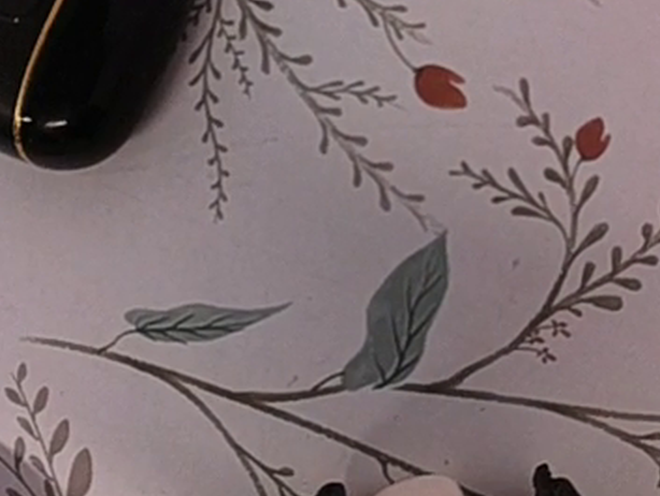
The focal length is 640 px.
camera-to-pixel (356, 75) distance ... 4.2 in
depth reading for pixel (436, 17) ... 4.2 in
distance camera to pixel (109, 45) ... 3.7 in
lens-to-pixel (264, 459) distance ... 4.1 in
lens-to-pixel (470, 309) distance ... 4.0 in
